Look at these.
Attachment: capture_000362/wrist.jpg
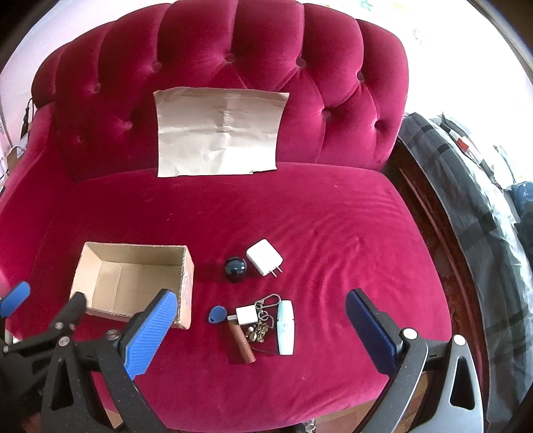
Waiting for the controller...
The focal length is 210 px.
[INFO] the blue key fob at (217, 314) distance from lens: 31 cm
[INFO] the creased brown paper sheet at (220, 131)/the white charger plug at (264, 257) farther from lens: The creased brown paper sheet
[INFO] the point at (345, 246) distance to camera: 38 cm
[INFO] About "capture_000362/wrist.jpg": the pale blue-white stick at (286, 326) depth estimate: 28 cm
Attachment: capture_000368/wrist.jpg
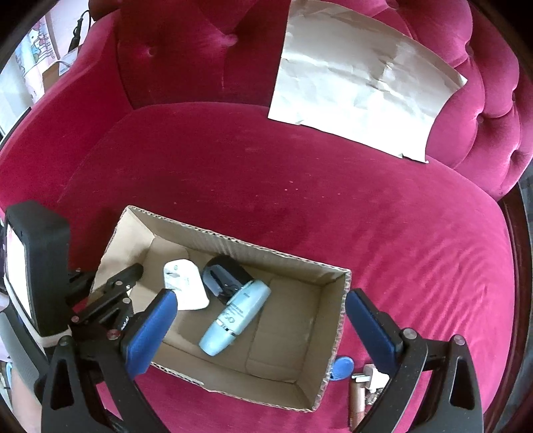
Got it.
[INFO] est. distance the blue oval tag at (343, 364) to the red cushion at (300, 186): 22 cm
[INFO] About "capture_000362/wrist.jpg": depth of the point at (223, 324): 30 cm
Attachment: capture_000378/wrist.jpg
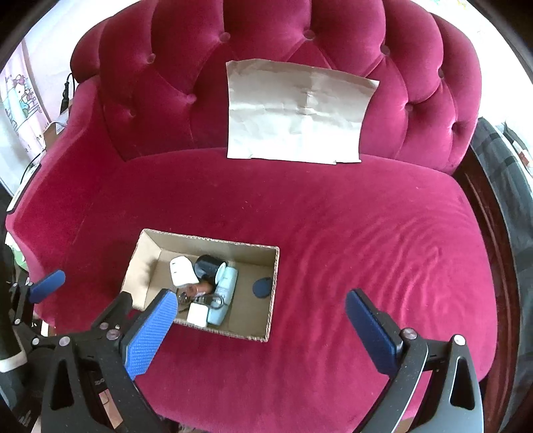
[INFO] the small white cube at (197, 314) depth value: 25 cm
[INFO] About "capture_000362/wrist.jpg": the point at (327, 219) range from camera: 41 cm
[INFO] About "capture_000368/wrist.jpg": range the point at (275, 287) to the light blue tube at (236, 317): 6 cm
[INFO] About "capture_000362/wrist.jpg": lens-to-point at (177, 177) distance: 45 cm
